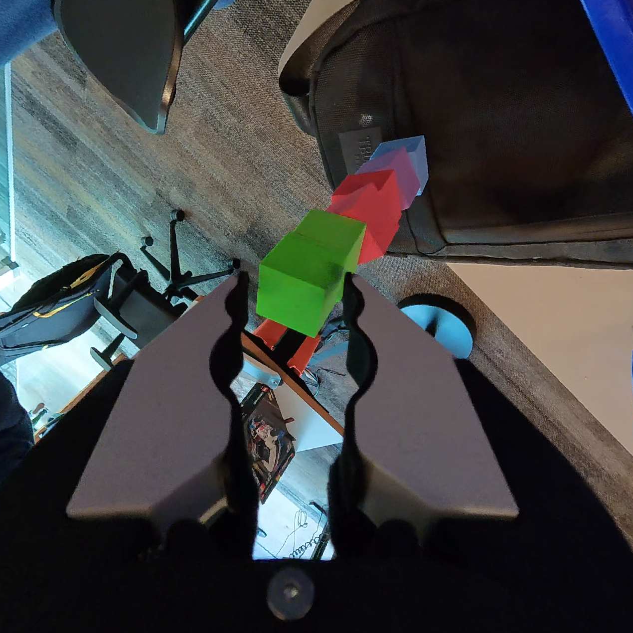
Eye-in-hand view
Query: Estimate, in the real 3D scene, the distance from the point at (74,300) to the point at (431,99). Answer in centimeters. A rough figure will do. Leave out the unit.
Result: 189
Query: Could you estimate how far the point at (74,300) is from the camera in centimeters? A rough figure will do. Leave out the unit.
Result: 172
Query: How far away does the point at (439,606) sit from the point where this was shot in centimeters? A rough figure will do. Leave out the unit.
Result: 5
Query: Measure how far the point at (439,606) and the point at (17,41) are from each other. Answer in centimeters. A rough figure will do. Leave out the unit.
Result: 38
